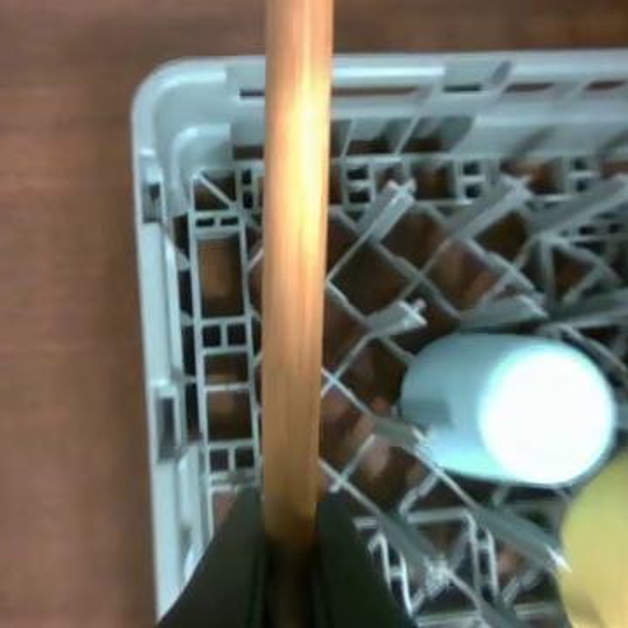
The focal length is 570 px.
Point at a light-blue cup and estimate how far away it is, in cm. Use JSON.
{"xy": [513, 405], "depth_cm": 22.5}
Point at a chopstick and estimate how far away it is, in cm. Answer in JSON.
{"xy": [297, 262], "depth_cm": 7.0}
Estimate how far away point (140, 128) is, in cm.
23.8
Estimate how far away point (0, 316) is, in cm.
32.5
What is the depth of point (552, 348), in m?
0.230
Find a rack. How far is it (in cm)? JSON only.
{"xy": [154, 262], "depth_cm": 23.0}
